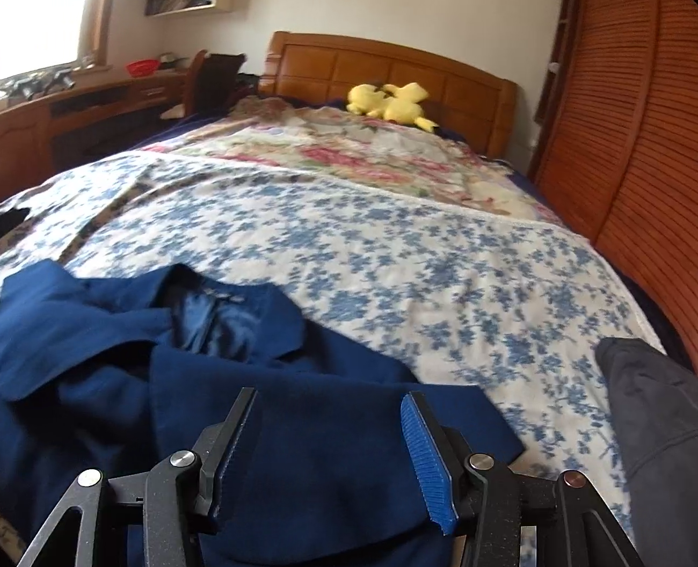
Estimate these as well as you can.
the jacket at column 88, row 385 camera range: 16cm.
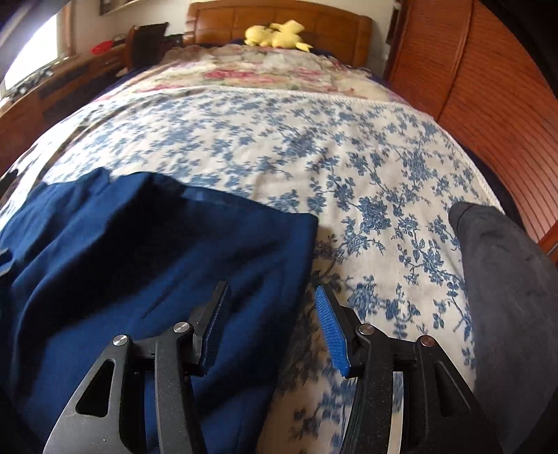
the jacket at column 140, row 262 camera range: 16cm.
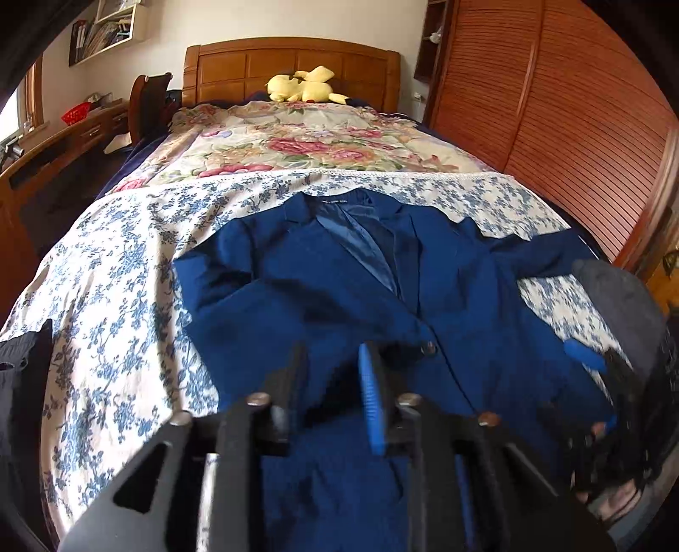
the blue jacket at column 340, row 288 camera range: 34cm.
